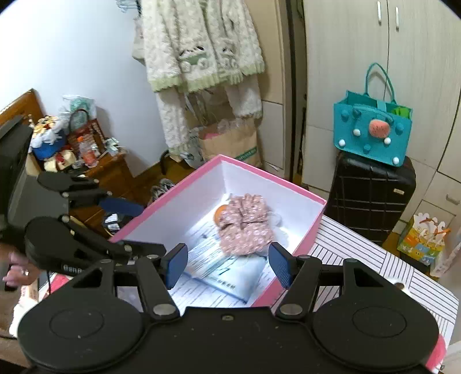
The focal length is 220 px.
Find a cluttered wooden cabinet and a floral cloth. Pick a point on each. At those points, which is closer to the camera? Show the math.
Cluttered wooden cabinet: at (95, 170), depth ≈ 88.7 cm
Floral cloth: at (245, 227), depth ≈ 29.5 cm
Comparison: 29.5 < 88.7
Closer to the camera: floral cloth
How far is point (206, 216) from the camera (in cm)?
40.4
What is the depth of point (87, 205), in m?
0.192
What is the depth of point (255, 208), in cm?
29.9
